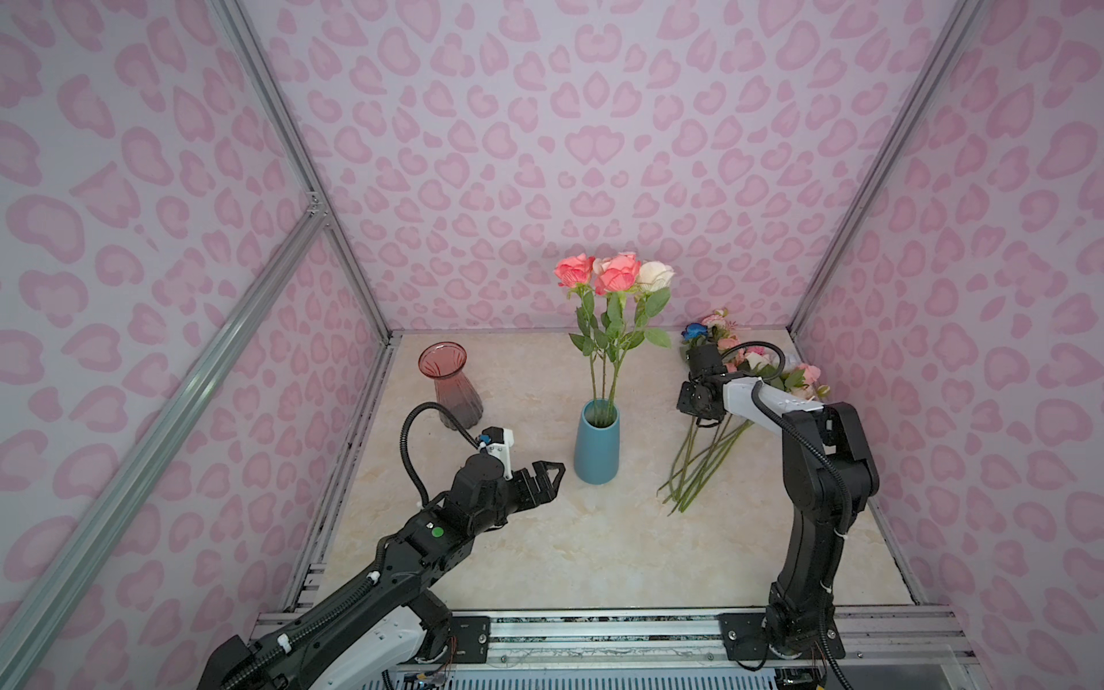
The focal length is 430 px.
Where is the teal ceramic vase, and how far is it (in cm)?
(598, 430), 78.3 cm
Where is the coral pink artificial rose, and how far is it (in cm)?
(575, 271), 71.7 cm
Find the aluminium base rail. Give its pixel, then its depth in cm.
(650, 641), 75.9 cm
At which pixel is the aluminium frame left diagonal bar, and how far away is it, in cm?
(304, 230), 88.2 cm
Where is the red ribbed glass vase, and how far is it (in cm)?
(443, 362), 92.5 cm
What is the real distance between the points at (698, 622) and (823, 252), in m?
0.900
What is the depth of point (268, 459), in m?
0.819
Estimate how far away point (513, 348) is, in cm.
120.3
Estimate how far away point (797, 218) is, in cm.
100.7
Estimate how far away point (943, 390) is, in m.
0.799
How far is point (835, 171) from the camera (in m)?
0.924
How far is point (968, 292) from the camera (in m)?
0.744
